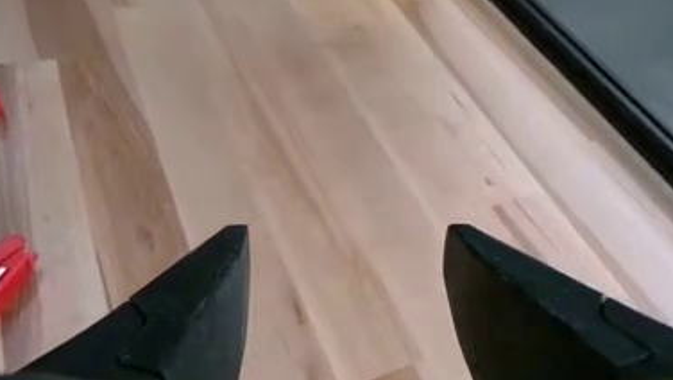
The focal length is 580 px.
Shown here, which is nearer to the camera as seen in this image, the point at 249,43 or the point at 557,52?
the point at 249,43

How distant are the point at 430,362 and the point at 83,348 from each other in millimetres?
239

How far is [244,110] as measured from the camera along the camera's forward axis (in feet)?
1.177

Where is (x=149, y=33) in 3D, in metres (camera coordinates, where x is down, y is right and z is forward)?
(-0.107, -0.128, 0.384)

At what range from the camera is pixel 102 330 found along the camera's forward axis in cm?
6.6

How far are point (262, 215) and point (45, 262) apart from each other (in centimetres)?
10.8

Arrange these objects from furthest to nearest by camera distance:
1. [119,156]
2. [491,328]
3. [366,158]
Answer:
[366,158]
[119,156]
[491,328]

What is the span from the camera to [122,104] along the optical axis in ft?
1.109

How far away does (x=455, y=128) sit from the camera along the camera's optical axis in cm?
39.1

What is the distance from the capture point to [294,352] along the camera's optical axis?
0.885 ft

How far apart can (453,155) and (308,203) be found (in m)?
0.107

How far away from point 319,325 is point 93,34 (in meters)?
0.243

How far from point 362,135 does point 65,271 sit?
19.0 centimetres

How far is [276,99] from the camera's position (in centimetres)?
37.1

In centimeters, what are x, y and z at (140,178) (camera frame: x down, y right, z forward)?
(-0.6, -10.6, 30.9)

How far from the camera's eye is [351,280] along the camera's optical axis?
300 millimetres

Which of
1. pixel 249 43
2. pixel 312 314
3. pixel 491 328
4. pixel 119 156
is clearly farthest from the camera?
pixel 249 43

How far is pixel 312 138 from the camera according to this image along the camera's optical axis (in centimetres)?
35.6

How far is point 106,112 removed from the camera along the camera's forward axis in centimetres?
33.2

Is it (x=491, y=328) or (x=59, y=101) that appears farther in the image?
(x=59, y=101)

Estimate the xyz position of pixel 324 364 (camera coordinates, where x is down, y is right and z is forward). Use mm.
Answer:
(79, -6, 270)

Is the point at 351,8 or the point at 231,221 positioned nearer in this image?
the point at 231,221

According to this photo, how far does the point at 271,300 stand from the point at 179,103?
0.141 m
